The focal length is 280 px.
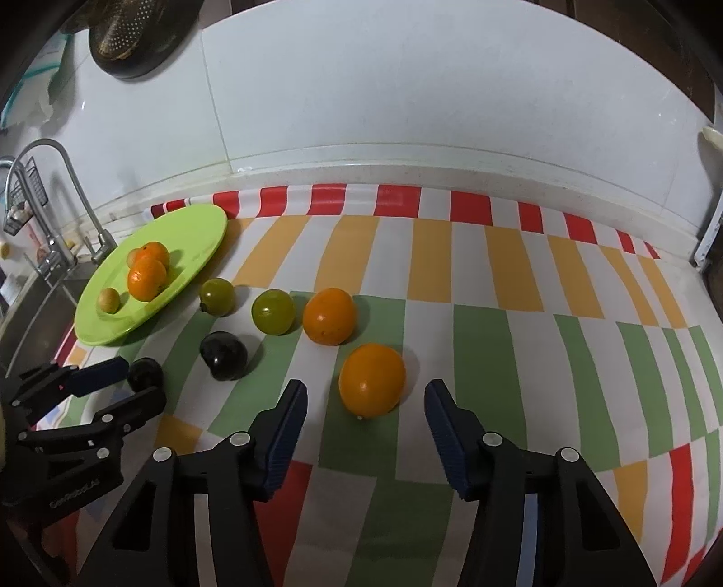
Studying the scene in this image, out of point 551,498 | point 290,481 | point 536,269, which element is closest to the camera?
point 551,498

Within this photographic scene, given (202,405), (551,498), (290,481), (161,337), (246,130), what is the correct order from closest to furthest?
(551,498)
(290,481)
(202,405)
(161,337)
(246,130)

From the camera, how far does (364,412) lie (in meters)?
0.124

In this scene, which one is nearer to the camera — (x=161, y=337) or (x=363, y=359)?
(x=363, y=359)

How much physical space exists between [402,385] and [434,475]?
4.8 centimetres

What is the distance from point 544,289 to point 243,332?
0.224m

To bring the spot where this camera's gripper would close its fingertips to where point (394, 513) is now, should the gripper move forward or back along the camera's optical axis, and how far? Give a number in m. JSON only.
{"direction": "back", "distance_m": 0.028}

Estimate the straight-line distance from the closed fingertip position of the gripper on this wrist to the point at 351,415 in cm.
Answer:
2.1

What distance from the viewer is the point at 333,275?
0.207m

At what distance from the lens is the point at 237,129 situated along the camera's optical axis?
242 mm

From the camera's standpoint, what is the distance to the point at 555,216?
23.6cm

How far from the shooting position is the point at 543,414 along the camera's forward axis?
0.407 ft

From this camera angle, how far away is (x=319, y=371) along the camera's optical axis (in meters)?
0.155

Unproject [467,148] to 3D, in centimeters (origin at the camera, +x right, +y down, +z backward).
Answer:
(10.2, -16.3, -23.4)

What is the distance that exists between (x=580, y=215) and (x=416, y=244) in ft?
0.687

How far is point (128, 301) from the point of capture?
0.674 ft

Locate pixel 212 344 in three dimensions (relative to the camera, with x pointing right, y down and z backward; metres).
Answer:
(-0.088, 0.019, -0.142)

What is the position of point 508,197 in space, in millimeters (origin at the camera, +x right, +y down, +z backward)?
(149, -118, -247)

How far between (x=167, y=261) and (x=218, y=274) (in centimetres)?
6.8

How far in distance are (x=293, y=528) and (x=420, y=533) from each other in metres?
0.058

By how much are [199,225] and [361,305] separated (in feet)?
0.729

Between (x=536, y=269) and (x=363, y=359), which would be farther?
(x=536, y=269)

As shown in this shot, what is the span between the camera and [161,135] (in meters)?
0.239

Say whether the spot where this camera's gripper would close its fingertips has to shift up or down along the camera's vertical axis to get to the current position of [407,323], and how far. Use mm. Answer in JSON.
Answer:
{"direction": "up", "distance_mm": 28}

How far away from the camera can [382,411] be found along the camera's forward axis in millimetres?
124

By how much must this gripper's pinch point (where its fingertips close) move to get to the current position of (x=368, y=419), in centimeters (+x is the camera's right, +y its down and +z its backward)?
(0.1, 1.9, -0.5)

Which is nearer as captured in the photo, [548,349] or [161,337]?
[548,349]
